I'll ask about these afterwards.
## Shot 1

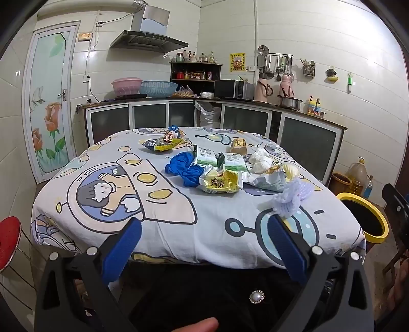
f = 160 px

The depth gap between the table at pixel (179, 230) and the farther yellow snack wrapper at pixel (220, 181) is 3 inches.
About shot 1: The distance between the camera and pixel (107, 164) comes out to 15 inches.
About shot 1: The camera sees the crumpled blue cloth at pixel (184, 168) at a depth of 13 inches.
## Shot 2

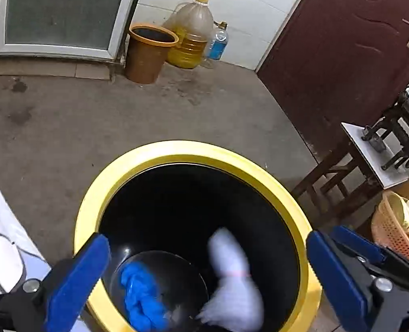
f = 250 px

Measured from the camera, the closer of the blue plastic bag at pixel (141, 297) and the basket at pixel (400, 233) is the blue plastic bag.
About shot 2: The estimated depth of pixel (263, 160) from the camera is 47 inches.
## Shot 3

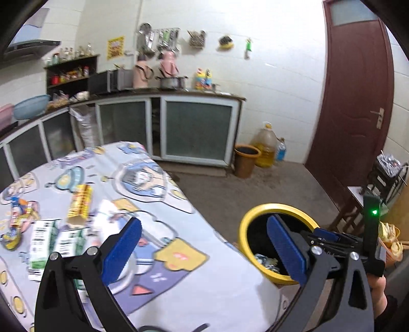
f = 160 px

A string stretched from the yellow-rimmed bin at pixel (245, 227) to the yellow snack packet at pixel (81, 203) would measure 16 inches.
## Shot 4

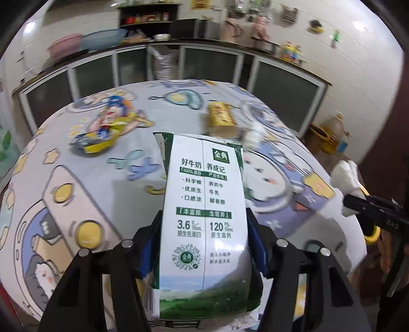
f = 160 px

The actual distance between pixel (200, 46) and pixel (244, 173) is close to 55 inches.
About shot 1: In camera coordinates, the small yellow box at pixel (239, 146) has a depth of 19 inches.
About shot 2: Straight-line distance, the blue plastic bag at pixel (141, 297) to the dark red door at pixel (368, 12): 64 inches.
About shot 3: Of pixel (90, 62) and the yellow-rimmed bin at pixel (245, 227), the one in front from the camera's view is the yellow-rimmed bin at pixel (245, 227).
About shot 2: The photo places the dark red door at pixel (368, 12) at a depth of 39 inches.
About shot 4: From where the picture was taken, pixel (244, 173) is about 11 inches away.
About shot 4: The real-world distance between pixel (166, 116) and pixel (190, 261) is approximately 14 inches.
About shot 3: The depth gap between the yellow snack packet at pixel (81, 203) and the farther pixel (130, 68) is 45 inches.
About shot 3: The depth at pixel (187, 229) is 12 inches.
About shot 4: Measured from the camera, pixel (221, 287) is 3 inches away.
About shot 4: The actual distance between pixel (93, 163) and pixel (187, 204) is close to 10 inches.
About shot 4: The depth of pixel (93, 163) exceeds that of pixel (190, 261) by 7 inches.
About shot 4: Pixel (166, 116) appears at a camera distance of 14 inches.
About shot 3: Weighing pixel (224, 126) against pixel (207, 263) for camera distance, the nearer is pixel (207, 263).
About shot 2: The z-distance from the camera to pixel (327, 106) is 53 inches.
